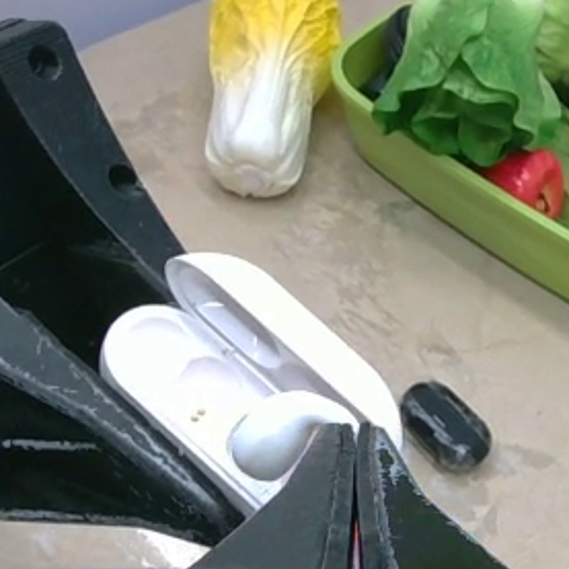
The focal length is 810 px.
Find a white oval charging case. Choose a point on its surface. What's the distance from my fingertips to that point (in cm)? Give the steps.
Where the fingertips would meet: pixel (355, 442), depth ≈ 14.9 cm
White oval charging case: pixel (239, 342), depth ≈ 17.8 cm
Ahead = object depth - fingertip depth = 17.8 - 14.9 = 2.9 cm
Right of the fingertips ≈ -2.6 cm
Down from the fingertips ≈ -1.9 cm
Straight-line distance = √(ahead² + right² + down²) = √(2.9² + (-2.6)² + (-1.9)²) = 4.3 cm
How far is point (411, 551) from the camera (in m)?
0.086
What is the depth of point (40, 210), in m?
0.206
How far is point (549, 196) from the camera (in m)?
0.597
